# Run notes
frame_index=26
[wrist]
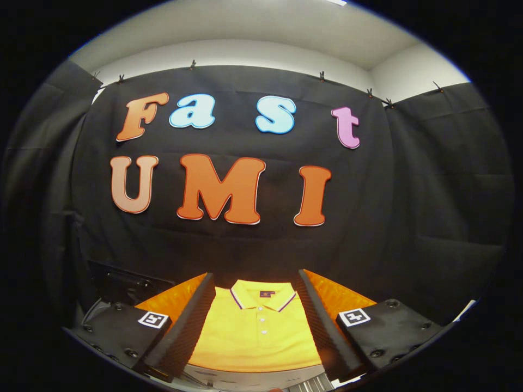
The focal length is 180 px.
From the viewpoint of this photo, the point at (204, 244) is 74.4 cm away.
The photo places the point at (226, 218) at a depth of 74.9 cm.
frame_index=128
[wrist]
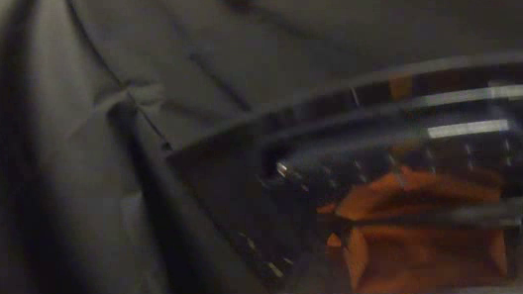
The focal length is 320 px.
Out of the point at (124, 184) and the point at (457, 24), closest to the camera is the point at (457, 24).
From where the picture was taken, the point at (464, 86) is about 14.5 cm away.
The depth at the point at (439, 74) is 14.9 cm.
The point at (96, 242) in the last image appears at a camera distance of 56.5 cm.
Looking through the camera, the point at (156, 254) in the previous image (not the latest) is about 71.5 cm away.
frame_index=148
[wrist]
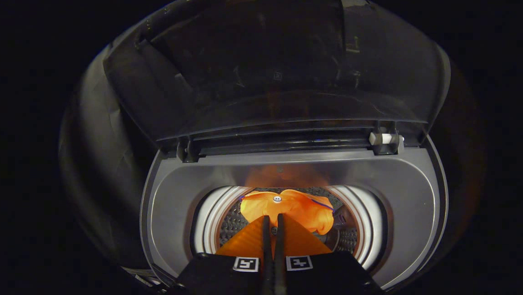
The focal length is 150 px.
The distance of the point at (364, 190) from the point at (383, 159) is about 6.5 cm.
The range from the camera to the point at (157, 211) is 14.4 cm.
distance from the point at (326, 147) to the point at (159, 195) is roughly 22.5 cm
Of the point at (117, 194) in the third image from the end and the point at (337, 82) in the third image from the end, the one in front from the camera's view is the point at (117, 194) in the third image from the end.
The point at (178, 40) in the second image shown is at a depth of 66.3 cm.
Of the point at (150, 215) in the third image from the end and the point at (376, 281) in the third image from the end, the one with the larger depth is the point at (376, 281) in the third image from the end.
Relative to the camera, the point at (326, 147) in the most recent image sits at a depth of 13.5 cm.
